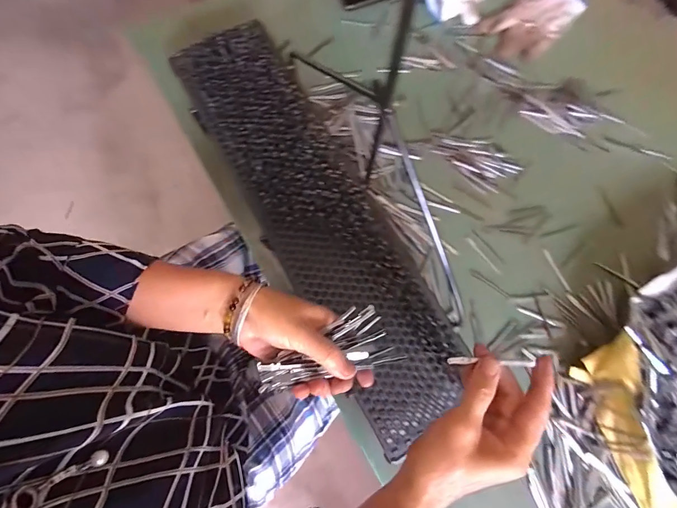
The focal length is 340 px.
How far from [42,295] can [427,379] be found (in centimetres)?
38.0

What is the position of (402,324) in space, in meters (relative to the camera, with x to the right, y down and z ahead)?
(0.077, 0.085, 0.409)

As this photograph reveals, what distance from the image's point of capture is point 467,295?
0.484 meters

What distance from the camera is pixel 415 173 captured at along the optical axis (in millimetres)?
523

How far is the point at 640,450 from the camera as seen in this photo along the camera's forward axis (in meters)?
0.394

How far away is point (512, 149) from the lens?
0.541m

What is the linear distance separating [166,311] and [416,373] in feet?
0.907

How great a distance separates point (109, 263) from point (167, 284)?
0.058 m

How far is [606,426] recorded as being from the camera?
424mm

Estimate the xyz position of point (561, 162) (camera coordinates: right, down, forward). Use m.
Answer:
(0.356, -0.146, 0.541)

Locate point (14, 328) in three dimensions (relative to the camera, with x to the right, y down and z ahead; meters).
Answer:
(-0.201, 0.046, 0.210)

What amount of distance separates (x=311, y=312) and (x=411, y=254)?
23.1 cm

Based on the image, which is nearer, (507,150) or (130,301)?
(130,301)

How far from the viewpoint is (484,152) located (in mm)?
540

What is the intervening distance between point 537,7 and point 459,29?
15.0cm

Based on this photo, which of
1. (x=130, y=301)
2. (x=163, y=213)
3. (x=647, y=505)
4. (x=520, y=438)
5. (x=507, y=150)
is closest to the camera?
(x=520, y=438)

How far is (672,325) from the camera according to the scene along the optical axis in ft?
1.388

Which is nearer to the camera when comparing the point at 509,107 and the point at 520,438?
the point at 520,438

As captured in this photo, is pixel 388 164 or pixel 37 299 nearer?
pixel 37 299

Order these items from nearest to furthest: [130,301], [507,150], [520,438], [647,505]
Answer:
1. [520,438]
2. [130,301]
3. [647,505]
4. [507,150]

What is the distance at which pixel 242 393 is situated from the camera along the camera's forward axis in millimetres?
470

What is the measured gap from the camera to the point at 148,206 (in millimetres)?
1274

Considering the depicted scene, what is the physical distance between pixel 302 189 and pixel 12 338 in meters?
0.299
